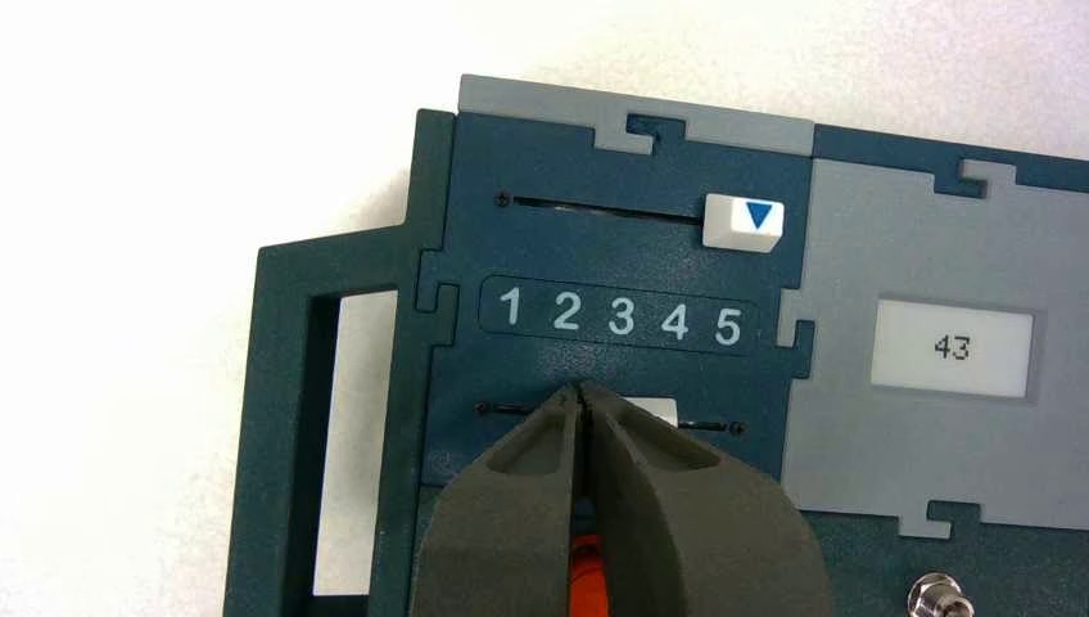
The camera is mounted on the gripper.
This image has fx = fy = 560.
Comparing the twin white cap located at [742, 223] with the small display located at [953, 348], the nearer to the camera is the twin white cap.
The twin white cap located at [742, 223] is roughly 2 cm across.
